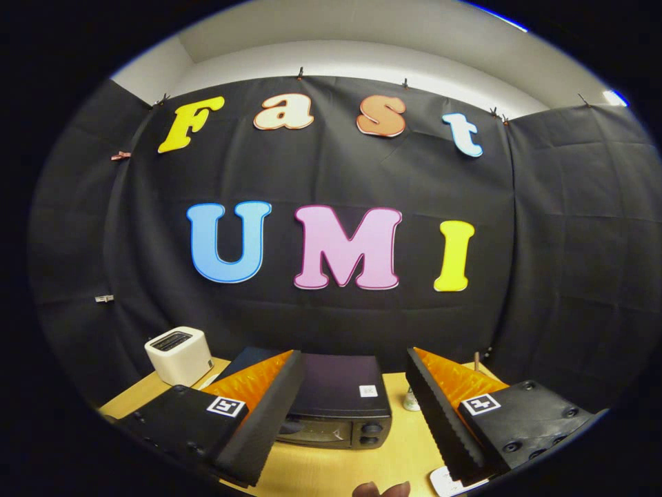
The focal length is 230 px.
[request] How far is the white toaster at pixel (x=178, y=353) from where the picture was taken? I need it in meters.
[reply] Around 0.446 m.
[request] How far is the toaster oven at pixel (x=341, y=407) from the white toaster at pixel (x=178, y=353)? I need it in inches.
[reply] roughly 18.5 in
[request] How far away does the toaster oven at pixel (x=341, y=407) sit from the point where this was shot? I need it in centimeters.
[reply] Somewhere near 28.6 cm.
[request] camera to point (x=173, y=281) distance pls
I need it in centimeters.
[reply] About 72.2 cm from the camera.
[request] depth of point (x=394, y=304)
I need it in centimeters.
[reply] It's about 77.7 cm away.
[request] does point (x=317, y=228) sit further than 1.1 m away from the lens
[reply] No.
